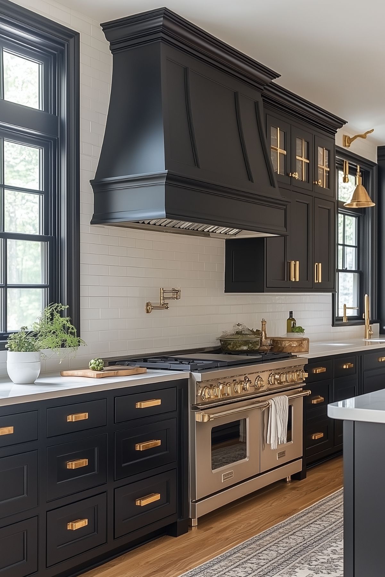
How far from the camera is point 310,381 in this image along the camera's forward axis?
500cm

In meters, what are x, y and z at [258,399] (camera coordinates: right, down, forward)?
(0.44, 0.74, 4.18)

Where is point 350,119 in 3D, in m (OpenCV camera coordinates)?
(1.61, -1.73, 6.43)

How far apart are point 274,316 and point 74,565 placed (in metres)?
3.22

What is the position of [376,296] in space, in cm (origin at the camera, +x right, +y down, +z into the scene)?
(223, 9, 762)

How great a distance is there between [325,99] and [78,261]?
310 centimetres

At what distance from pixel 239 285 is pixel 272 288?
26 centimetres

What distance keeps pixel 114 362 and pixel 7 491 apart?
1319 millimetres

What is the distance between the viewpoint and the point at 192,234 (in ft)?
15.0

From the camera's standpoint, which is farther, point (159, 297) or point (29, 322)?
point (159, 297)

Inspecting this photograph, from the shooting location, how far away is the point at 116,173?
3805mm

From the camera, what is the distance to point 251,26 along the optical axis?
407cm

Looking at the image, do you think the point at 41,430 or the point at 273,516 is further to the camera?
the point at 273,516

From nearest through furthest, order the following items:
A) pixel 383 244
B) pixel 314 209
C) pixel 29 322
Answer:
1. pixel 29 322
2. pixel 314 209
3. pixel 383 244

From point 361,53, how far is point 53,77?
2.24 m

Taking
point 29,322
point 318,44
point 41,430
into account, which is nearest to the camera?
point 41,430

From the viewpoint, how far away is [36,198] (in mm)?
3730

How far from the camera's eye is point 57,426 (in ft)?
9.49

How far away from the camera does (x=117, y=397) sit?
3.22 meters

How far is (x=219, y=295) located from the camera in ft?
16.6

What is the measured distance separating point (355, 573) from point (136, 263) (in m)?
2.52

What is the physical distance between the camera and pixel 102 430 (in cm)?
314

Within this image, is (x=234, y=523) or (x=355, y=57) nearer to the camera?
(x=234, y=523)
